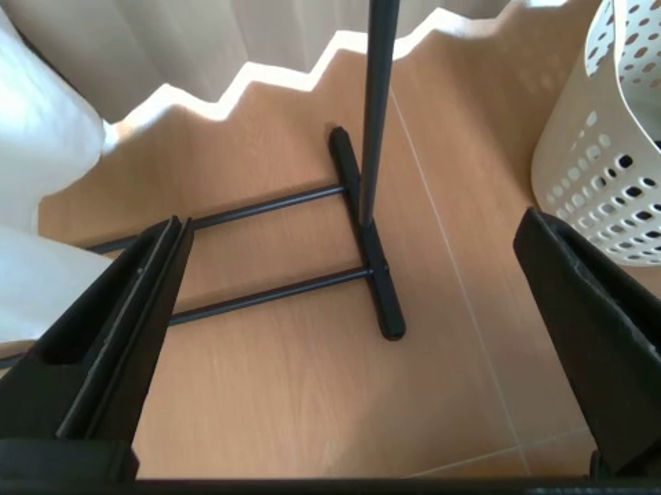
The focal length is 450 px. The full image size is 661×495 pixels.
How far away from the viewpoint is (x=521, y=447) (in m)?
0.708

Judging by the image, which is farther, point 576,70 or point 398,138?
point 398,138

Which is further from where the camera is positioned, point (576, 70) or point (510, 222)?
point (510, 222)

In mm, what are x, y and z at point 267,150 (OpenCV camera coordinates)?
(-123, -192, 880)

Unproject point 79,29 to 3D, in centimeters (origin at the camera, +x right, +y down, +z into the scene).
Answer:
(-39.6, -34.4, 69.4)

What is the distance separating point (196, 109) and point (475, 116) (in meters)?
0.562

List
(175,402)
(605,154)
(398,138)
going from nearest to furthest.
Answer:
(605,154) < (175,402) < (398,138)

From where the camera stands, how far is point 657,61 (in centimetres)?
75.0

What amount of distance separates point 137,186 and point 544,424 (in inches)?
32.72

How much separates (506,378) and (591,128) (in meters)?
0.402

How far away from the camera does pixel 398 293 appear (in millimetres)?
786

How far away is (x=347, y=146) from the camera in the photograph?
844 millimetres

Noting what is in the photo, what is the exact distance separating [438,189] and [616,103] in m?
0.355

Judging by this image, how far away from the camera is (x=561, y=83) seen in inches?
35.54

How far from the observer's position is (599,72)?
529 mm

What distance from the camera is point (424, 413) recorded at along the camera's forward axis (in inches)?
28.50

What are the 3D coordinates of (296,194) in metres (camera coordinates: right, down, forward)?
(-0.062, -0.099, 0.827)

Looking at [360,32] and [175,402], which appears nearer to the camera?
[175,402]

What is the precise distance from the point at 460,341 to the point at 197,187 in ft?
1.821

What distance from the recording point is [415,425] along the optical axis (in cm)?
71.9

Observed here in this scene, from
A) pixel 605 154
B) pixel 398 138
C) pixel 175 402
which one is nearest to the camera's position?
pixel 605 154

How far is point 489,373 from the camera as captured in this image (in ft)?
2.429

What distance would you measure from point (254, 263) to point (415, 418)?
1.237 feet
